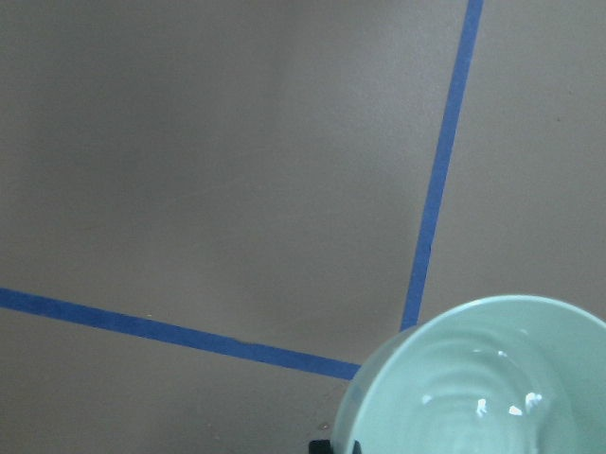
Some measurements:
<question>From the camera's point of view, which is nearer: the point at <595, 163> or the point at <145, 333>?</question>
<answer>point at <145, 333></answer>
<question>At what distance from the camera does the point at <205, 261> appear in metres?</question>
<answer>0.249</answer>
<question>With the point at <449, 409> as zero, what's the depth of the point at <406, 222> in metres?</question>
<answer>0.055</answer>
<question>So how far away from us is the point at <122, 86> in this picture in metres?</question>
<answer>0.242</answer>
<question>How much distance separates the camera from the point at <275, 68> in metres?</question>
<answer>0.257</answer>
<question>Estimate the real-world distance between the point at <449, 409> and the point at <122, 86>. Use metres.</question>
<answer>0.240</answer>
